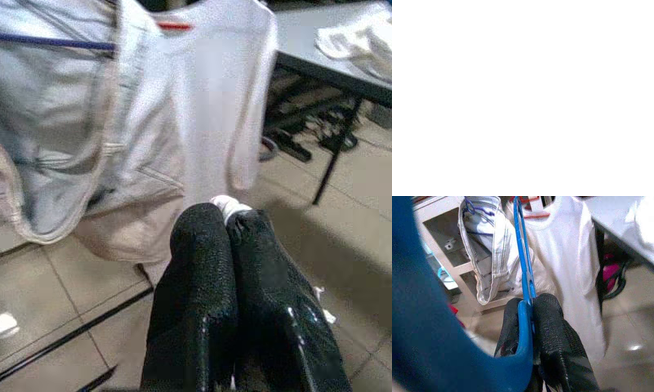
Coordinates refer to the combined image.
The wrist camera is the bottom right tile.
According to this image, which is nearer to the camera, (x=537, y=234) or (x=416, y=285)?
(x=416, y=285)

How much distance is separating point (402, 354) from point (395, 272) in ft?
0.074

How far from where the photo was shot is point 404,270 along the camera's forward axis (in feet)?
0.158

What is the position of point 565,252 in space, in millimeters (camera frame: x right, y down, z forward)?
(127, -117, 496)

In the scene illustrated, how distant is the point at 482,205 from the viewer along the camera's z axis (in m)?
0.483

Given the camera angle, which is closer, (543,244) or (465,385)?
(465,385)

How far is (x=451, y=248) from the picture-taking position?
3.329 feet

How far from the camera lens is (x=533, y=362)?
0.200ft

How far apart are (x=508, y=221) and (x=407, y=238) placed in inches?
14.26

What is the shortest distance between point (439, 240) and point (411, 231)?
1.022 m

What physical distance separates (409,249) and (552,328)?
0.229 feet

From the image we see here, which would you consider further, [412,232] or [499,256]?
[499,256]

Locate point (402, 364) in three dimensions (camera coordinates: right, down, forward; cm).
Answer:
(-3.0, 1.8, 4.1)

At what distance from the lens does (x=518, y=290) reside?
0.563 meters

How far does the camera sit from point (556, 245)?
500 millimetres

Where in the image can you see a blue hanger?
(524,277)

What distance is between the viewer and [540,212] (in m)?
0.490

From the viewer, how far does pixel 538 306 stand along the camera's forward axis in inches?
3.29
